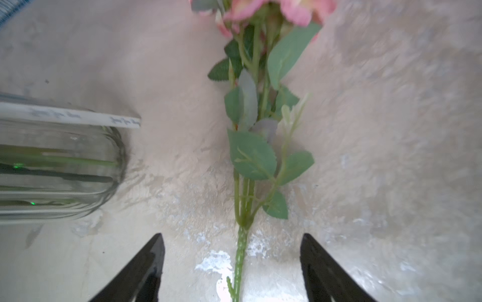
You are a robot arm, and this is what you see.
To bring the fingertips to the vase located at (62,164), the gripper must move 14 cm to the left, 2 cm up and 5 cm forward.
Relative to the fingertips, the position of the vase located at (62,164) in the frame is higher.
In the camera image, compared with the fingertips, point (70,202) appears higher.
